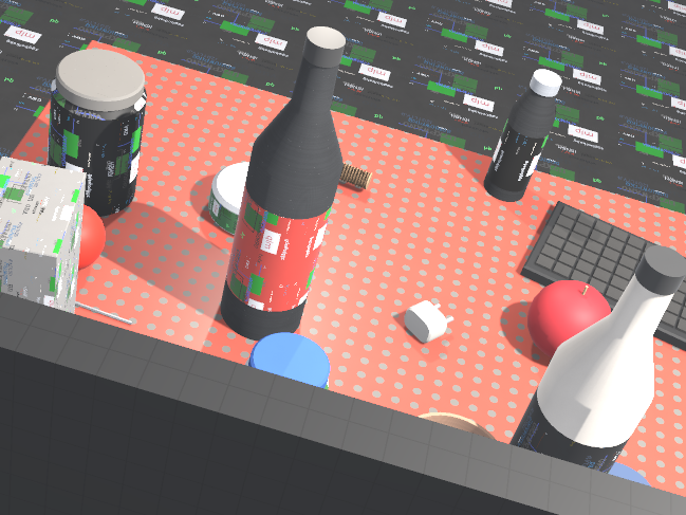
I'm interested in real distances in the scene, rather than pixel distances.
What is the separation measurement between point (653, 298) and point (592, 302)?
30.6cm

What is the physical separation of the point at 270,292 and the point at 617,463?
1.100ft

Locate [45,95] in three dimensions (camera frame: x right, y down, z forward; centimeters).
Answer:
(-58.8, -32.0, 230.9)

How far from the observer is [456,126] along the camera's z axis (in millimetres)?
2533

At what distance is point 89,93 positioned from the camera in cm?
103.4

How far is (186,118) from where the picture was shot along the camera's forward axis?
1.272 meters

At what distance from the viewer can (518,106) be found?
122.2 cm

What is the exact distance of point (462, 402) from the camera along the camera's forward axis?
1057 mm

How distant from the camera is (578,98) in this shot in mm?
2720

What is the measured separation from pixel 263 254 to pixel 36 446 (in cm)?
63.5

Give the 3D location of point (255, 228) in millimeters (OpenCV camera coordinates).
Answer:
(-73, -24, 977)

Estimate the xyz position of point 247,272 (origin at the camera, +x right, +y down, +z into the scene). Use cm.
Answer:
(-8.2, 1.3, 100.9)

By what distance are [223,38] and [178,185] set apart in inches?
57.59

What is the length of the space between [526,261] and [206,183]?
1.106 ft

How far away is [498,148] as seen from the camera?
126.2cm

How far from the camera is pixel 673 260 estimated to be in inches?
30.59

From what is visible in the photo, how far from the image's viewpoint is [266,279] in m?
1.005
